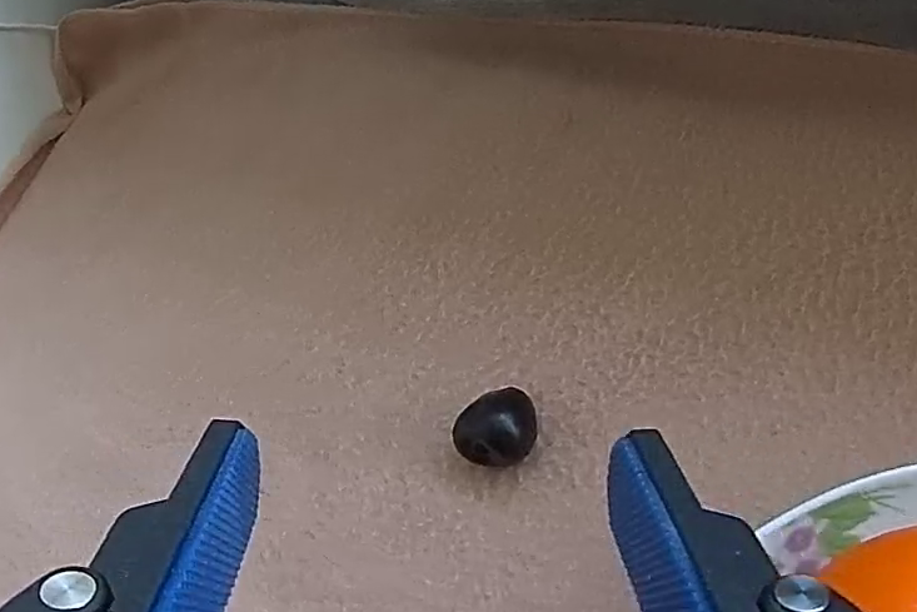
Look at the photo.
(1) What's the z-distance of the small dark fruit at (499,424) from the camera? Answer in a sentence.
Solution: From where the picture was taken, the small dark fruit at (499,424) is about 21.3 cm away.
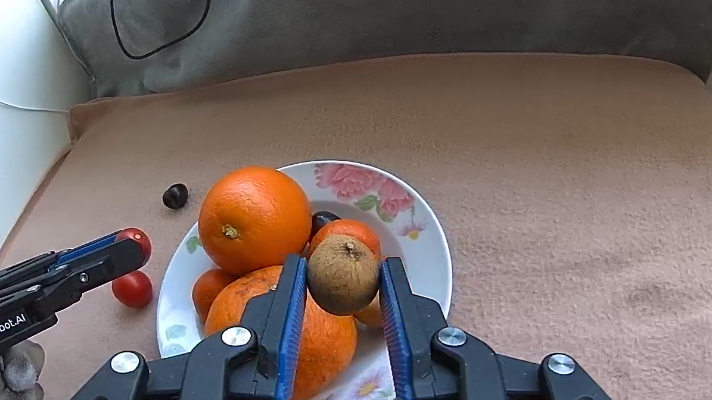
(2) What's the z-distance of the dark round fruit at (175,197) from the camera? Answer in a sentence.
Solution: From where the picture was taken, the dark round fruit at (175,197) is about 30.3 cm away.
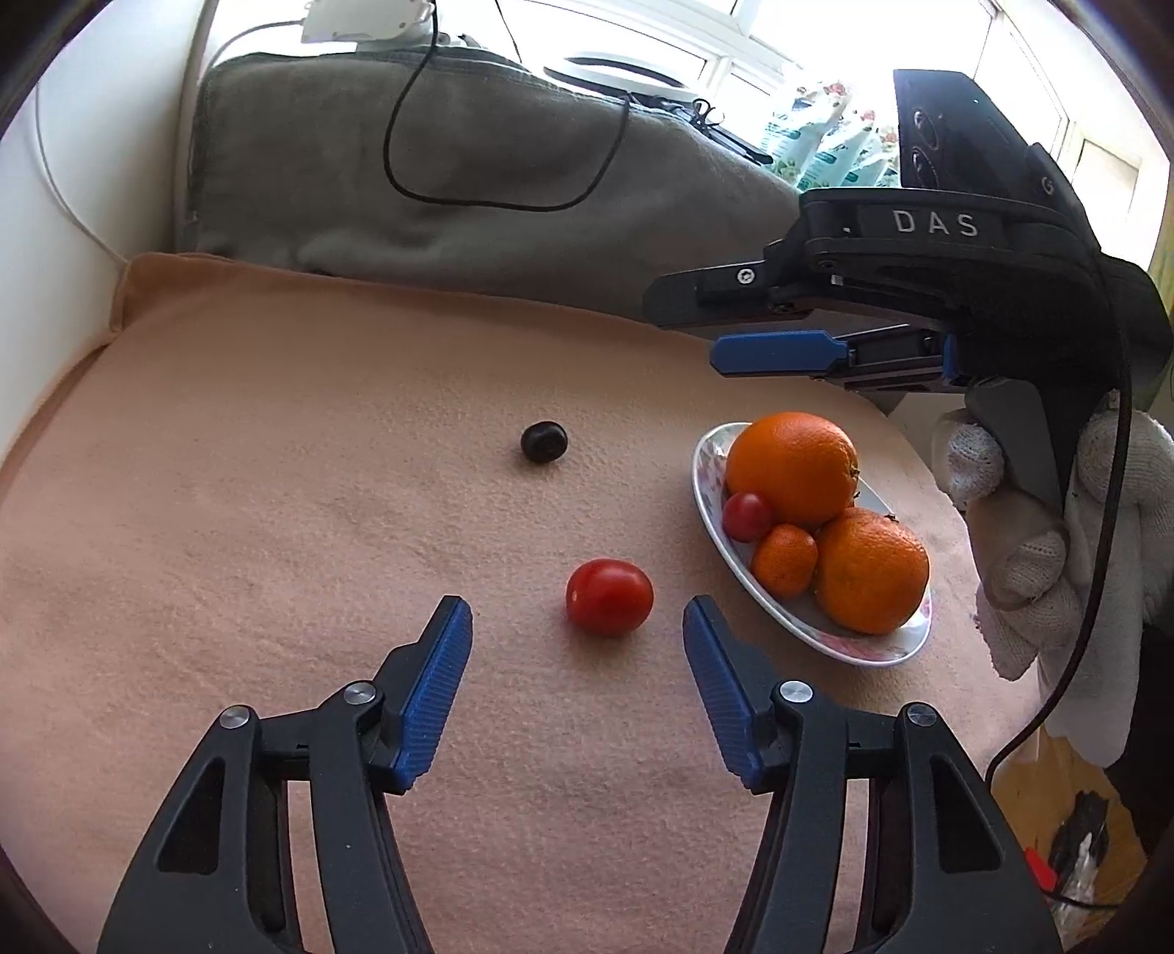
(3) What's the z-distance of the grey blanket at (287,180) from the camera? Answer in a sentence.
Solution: From where the picture was taken, the grey blanket at (287,180) is about 22.7 cm away.
